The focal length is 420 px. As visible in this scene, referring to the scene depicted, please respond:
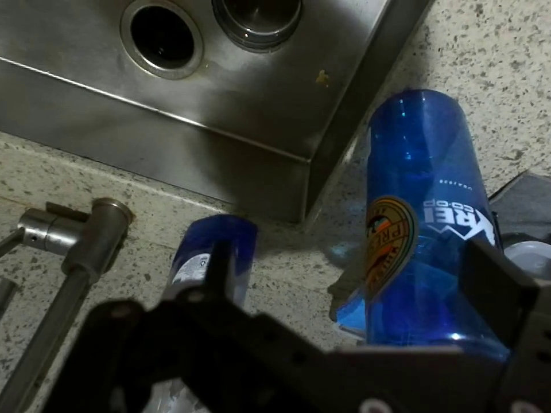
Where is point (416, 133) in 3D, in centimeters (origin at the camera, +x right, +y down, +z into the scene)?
(11.5, -6.0, 34.6)

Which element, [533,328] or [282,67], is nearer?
[533,328]

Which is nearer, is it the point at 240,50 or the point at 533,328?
the point at 533,328

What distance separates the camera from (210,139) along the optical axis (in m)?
0.65

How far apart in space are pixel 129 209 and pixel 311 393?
1.823 ft

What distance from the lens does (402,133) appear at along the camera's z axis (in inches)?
13.83

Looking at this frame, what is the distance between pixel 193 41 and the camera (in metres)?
0.56

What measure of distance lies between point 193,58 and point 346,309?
1.299 feet

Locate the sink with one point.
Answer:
(126, 135)

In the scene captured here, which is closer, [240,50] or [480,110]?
[480,110]

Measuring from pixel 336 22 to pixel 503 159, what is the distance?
25.0 centimetres

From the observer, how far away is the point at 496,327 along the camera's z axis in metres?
0.14

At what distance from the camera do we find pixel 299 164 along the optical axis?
67.0cm

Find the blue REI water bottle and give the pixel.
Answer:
(424, 166)

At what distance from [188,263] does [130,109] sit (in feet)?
0.89

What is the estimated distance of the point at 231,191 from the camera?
592 millimetres

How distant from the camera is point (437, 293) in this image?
0.24 metres

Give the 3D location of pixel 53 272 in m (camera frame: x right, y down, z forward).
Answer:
(-0.300, 0.089, 0.562)

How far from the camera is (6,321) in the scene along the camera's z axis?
509 mm
